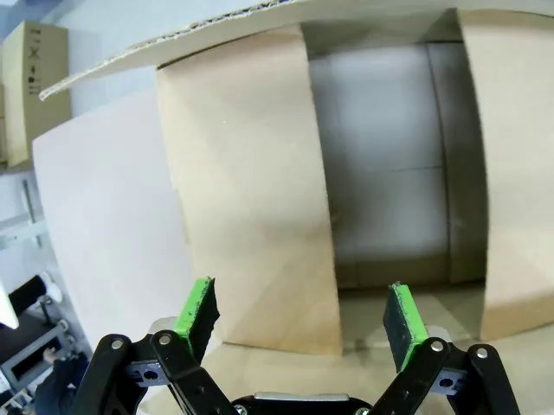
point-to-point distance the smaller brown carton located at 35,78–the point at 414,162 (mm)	1801
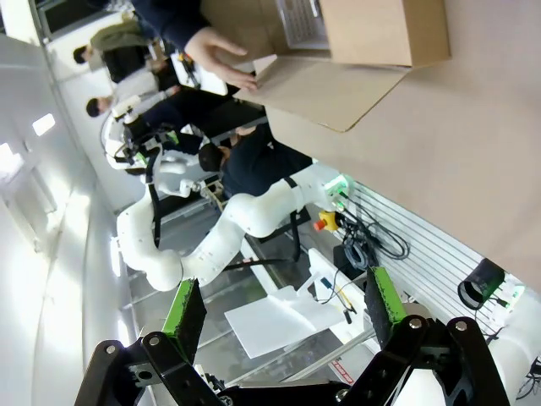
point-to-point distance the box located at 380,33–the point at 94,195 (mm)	5856
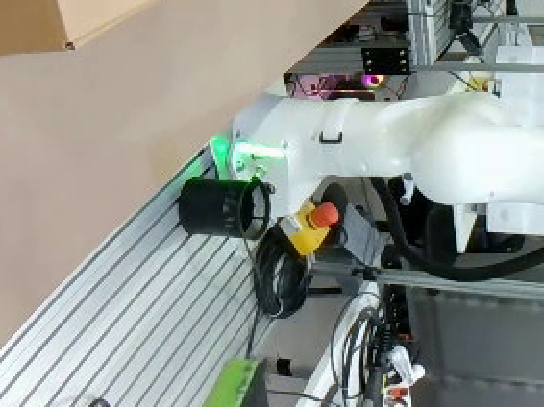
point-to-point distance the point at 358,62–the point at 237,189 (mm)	1439
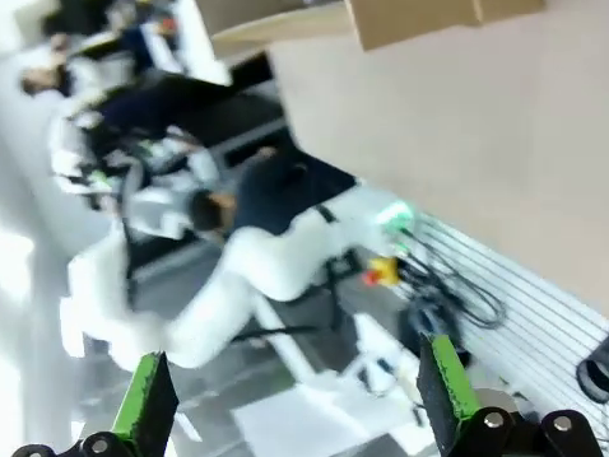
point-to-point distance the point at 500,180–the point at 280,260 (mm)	505
